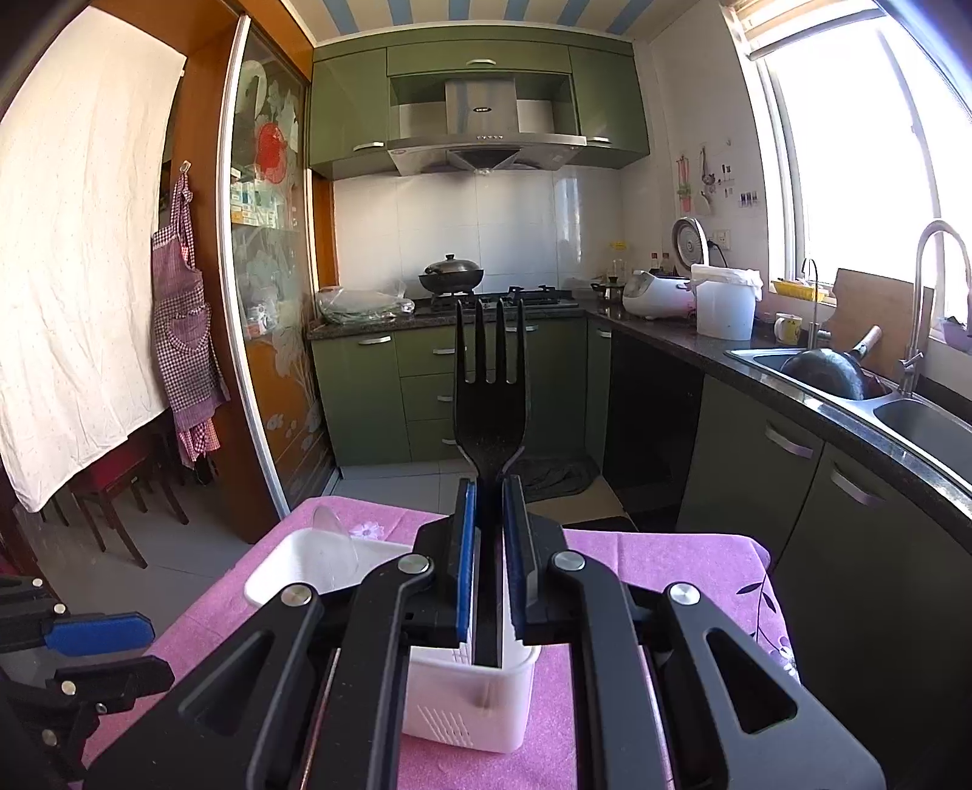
From the camera's view, which way should the rice cooker at pixel (658, 295) not be slid if it is meant to get closer to the black fork at pixel (491, 389) sideways: left or right? right
Sweeping your eyes across this photo in one direction, from which side, left or right, should you start so that the rice cooker at pixel (658, 295) is seen before the black fork at pixel (491, 389)? right
Would the lens need a longer focus distance for the wok at pixel (452, 273) than for the black fork at pixel (491, 389)? yes
